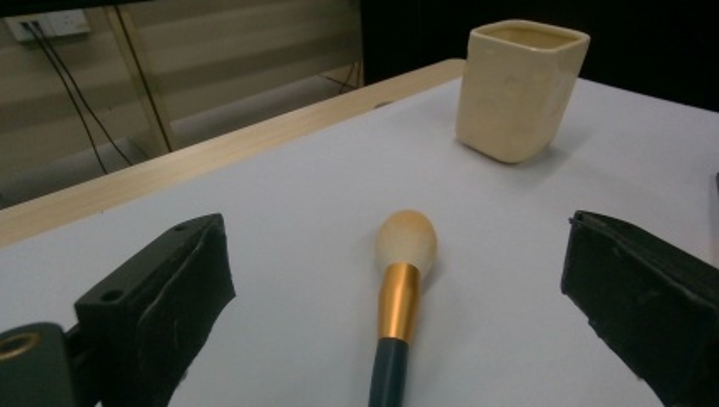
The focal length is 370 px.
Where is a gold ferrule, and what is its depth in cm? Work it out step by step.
Position in the image: (401, 285)
Opposite edges: (392, 337), (406, 264)
Size in pixels = √((406 − 392)² + (337 − 264)²) = 74 px
Real size ≈ 4.3 cm
Depth = focal length × real size / size in pixels = 370 × 4.3 / 74 = 21.5 cm
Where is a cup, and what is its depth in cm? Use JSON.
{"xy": [524, 55], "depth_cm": 28.7}
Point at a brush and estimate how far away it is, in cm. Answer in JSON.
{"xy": [406, 243], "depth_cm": 22.4}
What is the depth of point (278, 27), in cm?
144.1
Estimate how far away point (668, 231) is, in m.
0.280
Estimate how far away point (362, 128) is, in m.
0.409
